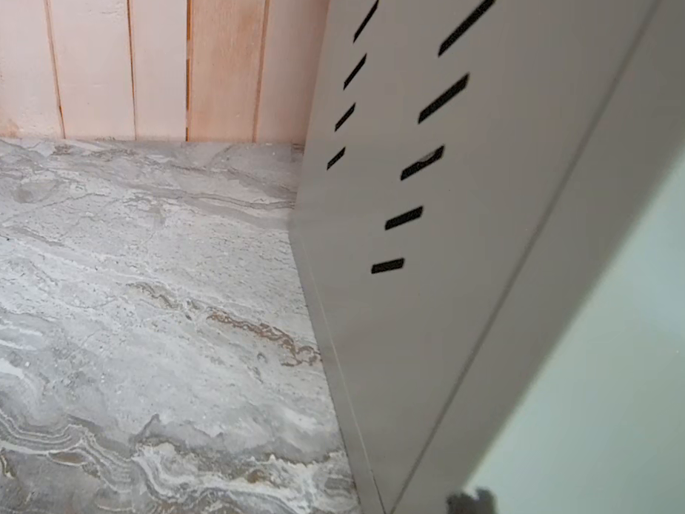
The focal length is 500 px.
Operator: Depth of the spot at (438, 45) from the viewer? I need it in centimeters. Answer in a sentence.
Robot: The spot at (438, 45) is at a depth of 16.4 centimeters.
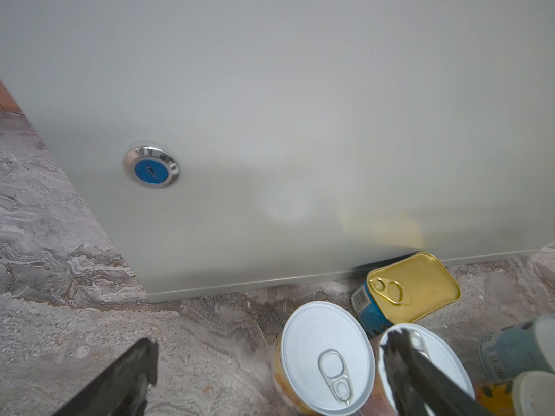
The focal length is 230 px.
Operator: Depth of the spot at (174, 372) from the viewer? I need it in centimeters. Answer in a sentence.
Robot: The spot at (174, 372) is at a depth of 20.7 centimeters.
